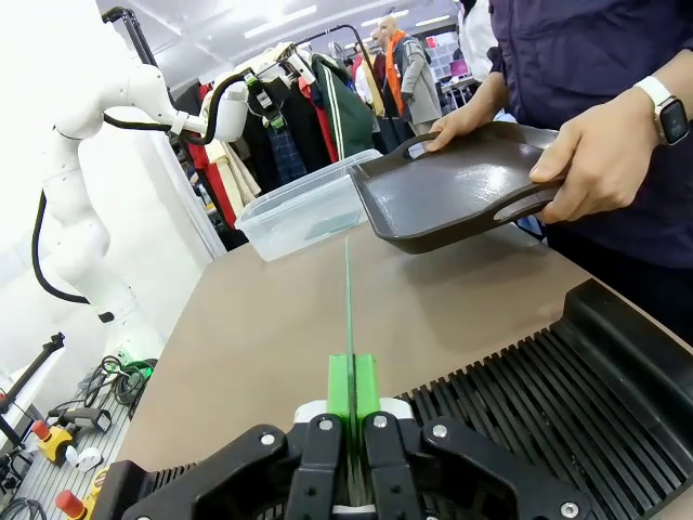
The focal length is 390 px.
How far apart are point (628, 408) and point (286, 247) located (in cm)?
66.8

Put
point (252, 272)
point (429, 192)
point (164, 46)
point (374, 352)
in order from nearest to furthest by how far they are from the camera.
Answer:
point (374, 352)
point (429, 192)
point (252, 272)
point (164, 46)

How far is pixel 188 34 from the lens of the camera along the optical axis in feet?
11.72

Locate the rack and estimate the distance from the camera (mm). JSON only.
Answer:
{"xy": [541, 416], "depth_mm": 234}

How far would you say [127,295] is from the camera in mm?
868

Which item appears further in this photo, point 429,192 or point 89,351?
point 89,351

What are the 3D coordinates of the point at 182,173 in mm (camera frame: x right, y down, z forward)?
(-970, -559, 2115)

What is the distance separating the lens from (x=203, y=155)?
188.1cm

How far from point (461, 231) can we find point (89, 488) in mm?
770

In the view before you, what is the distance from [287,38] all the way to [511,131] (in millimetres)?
6430

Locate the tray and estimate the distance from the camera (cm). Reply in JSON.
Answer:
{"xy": [466, 184], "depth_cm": 49.0}

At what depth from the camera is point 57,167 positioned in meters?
0.70

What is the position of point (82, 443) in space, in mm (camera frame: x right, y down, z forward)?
(-597, 394, 675)

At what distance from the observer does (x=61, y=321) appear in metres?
1.90

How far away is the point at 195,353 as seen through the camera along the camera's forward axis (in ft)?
1.84

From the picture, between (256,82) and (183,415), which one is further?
(256,82)

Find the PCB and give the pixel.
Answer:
(350, 333)

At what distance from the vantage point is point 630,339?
216 millimetres

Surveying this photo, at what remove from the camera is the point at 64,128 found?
2.233 feet

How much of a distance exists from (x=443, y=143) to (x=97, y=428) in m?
0.93
